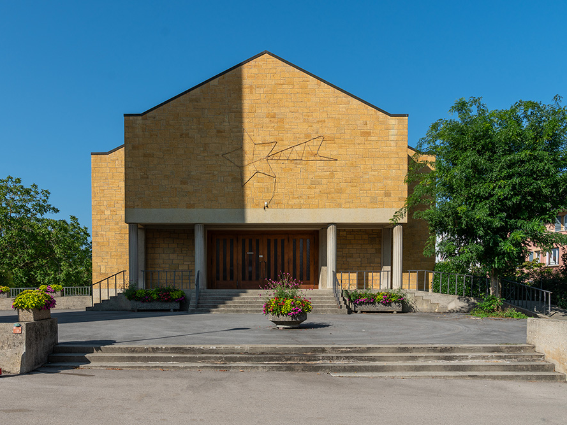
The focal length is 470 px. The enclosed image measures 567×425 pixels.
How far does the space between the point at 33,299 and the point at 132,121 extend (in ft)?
39.8

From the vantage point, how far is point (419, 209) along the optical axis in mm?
21324

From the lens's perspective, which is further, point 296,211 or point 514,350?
point 296,211

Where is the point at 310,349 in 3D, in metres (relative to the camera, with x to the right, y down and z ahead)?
(0.53, 2.74, 9.41)

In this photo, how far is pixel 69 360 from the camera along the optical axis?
9.16 m

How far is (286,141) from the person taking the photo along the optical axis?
64.9ft

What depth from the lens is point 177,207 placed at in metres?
19.6

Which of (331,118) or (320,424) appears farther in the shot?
(331,118)

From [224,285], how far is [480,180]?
1209cm

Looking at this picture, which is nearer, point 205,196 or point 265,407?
point 265,407

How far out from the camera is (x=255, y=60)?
20.1 meters

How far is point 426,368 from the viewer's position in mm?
8874

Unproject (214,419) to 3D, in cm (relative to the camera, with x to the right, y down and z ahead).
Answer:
(-91, 273, 619)

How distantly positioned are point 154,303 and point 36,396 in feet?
36.9

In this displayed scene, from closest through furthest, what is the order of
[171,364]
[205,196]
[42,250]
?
1. [171,364]
2. [205,196]
3. [42,250]

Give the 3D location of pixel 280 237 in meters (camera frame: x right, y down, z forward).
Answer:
(-0.12, 1.17, 22.13)

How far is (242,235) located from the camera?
22.0 metres

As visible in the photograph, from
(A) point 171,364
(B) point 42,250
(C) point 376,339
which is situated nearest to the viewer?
(A) point 171,364

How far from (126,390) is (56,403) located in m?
1.02

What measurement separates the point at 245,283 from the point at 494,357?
45.4ft

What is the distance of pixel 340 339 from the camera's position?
10749mm

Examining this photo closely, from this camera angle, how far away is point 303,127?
781 inches

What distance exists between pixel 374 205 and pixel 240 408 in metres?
14.1
